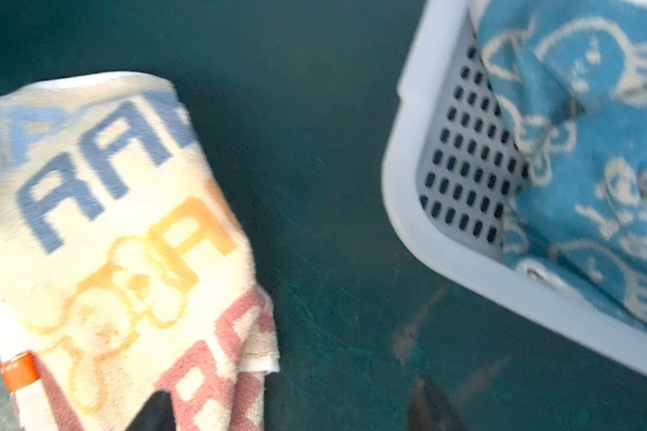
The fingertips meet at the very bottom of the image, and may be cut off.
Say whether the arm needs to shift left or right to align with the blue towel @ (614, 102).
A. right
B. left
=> A
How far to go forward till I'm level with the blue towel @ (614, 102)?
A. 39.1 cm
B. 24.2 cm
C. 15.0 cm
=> C
